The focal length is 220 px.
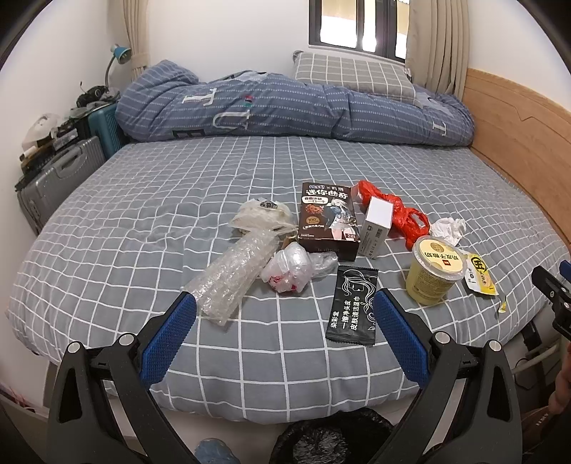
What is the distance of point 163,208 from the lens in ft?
1.35

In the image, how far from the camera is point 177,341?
0.08 m

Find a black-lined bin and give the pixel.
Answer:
[331, 442]

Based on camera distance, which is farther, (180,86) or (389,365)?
(180,86)

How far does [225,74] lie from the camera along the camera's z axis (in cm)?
97.4

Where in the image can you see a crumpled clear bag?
(289,269)

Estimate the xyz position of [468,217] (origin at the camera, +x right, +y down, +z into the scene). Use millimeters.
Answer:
(486, -43, 422)

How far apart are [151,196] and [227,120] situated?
0.48 metres

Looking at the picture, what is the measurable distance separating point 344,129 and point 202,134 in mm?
588

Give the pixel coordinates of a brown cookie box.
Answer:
[330,218]

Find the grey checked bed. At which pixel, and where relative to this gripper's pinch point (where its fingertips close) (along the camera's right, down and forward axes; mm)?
(178,200), offset (-230, -108, 307)

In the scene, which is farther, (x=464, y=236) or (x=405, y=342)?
(x=464, y=236)

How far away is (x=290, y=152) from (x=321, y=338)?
0.61 metres

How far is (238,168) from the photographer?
0.58 meters

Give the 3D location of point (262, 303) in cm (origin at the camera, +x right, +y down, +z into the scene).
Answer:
(-2.6, 8.6, 26.5)

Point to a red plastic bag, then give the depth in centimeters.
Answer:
(407, 213), 35.3 centimeters

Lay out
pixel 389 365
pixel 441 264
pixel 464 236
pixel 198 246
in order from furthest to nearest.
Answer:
pixel 464 236 → pixel 198 246 → pixel 441 264 → pixel 389 365

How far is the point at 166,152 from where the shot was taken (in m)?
0.72

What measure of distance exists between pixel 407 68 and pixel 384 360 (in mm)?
1550

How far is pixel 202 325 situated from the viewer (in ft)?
0.76

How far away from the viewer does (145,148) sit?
770 millimetres

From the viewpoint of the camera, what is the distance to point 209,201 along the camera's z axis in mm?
437

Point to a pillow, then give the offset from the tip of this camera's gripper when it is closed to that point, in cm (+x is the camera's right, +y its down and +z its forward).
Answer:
(354, 73), offset (34.6, -81.9, 69.0)
